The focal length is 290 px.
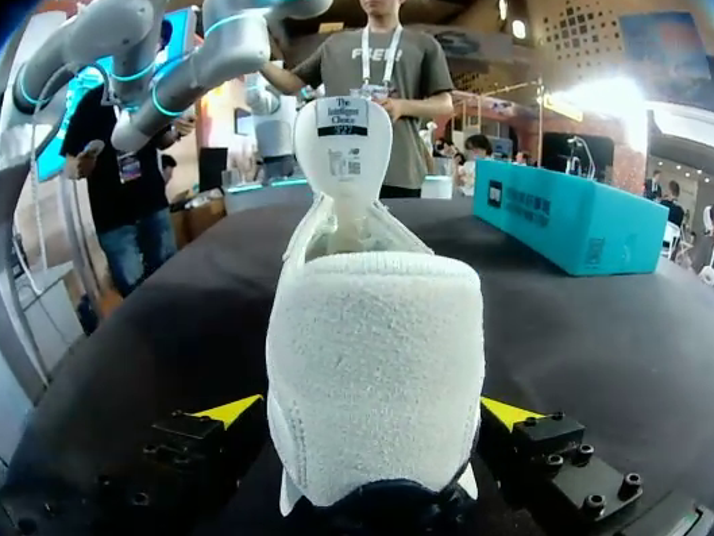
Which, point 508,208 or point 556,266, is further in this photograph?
point 508,208

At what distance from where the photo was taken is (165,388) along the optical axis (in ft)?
0.556

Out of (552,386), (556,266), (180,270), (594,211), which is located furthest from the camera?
(180,270)

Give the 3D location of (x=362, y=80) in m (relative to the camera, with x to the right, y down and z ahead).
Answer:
(0.012, -0.697, 0.885)

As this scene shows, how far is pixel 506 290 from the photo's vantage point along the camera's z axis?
291 millimetres

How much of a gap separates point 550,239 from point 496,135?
6304 mm

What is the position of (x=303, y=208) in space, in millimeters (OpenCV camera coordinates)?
(-144, -161, 743)

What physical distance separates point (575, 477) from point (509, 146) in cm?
652.1

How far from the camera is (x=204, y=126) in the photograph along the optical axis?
12.101 feet

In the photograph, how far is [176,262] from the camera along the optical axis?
1.389ft

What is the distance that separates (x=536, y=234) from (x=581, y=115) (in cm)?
631.1

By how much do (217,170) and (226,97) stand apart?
3.352 meters

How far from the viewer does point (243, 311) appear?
0.272 m

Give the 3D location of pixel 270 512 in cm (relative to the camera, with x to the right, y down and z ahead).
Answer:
(-4.5, 11.7, 9.5)

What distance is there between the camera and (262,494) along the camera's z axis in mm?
104

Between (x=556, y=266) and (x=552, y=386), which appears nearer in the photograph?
(x=552, y=386)

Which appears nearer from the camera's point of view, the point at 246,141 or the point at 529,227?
the point at 529,227

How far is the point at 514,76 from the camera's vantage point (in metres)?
4.383

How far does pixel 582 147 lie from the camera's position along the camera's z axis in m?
4.127

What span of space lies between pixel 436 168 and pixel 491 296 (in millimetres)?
1317

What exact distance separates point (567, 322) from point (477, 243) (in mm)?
237

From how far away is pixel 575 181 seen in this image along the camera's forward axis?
0.297m

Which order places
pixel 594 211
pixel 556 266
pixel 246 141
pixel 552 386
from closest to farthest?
1. pixel 552 386
2. pixel 594 211
3. pixel 556 266
4. pixel 246 141
